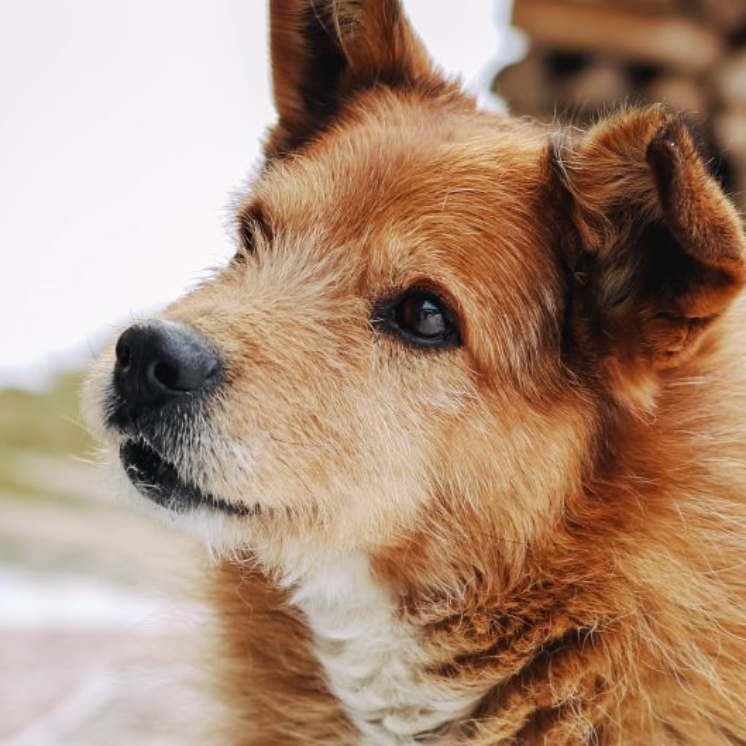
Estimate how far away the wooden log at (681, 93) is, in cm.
583.6
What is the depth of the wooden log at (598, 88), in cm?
576.6
